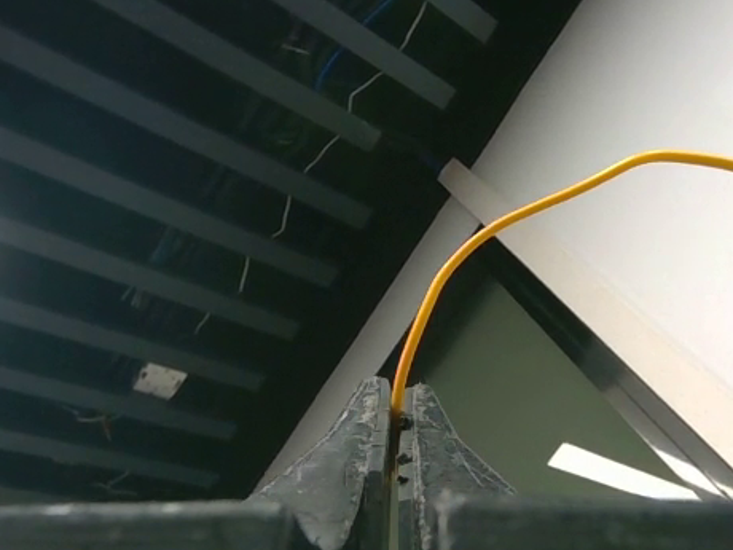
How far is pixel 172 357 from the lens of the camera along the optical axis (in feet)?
5.125

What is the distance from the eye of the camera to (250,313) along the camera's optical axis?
156.9 centimetres

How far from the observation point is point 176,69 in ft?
4.231

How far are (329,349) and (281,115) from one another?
1.913 feet

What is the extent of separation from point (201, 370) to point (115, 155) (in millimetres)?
528

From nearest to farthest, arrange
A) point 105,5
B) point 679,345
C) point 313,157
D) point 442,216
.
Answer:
point 679,345
point 105,5
point 313,157
point 442,216

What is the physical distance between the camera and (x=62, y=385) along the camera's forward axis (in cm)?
152.1

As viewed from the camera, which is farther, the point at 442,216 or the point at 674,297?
the point at 442,216

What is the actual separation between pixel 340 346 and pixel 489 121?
62.9 centimetres

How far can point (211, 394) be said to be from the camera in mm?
1658

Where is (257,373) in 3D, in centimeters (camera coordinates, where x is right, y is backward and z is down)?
(-26.0, -166.4, 23.9)

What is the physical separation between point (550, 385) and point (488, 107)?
61.6 cm

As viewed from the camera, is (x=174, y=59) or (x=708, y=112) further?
(x=174, y=59)

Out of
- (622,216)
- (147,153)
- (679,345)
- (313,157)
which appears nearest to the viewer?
(679,345)

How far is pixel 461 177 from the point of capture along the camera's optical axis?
1470 millimetres

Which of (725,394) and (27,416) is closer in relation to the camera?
(725,394)

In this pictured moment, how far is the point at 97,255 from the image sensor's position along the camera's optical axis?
140.2 centimetres

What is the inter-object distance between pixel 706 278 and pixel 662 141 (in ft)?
0.837

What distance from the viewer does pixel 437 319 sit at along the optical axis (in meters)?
1.486

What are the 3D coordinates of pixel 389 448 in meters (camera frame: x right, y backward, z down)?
(0.004, -0.102, 0.026)

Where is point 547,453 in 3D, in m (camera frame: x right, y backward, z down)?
(0.311, -1.151, 0.306)

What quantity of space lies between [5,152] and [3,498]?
2.740 feet

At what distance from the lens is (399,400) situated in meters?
0.128
